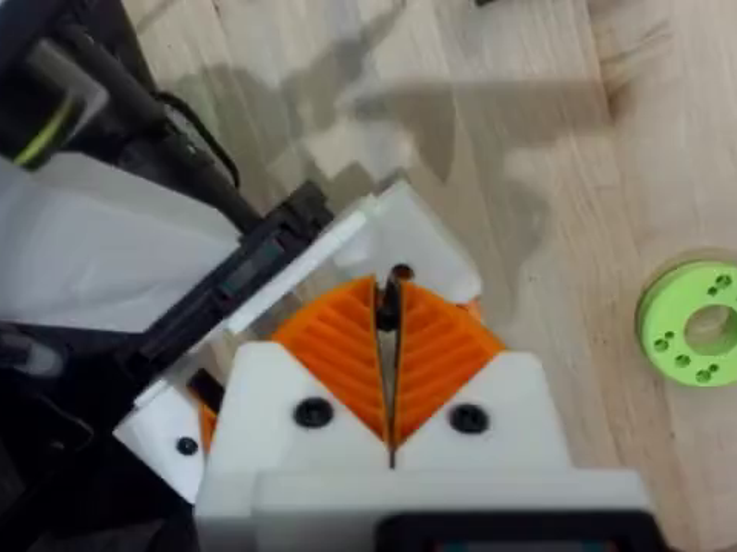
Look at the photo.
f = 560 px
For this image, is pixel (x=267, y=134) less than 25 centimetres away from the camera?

No

